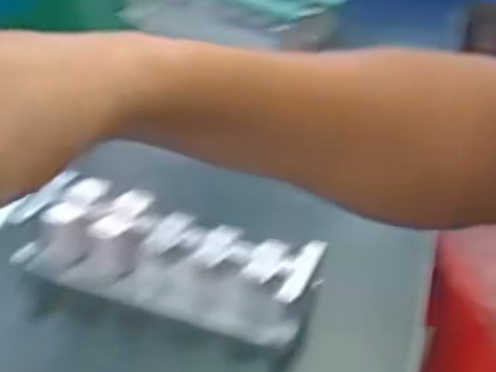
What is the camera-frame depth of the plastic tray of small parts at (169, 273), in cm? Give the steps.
Opposite edges: (15, 217), (310, 301)
True span across the view ≈ 19.4 cm
Apparent span = √((310 - 15)² + (301 - 217)²) = 307 px
Focal length ≈ 810 px
Distance = focal length · true span / apparent span = 810 · 19.4 / 307 = 51.2 cm
